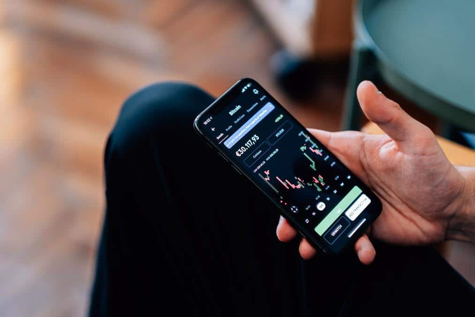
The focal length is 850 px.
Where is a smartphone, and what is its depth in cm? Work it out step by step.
Location: (289, 166)
Edges: (216, 99), (361, 234)
Apparent size = √((361 − 216)² + (234 − 99)²) = 198 px
True size ≈ 13.9 cm
Distance from the camera = focal length × true size / apparent size = 850 × 13.9 / 198 = 59.7 cm
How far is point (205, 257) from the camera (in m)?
0.60
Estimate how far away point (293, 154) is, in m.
0.60
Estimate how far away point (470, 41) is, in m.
0.66
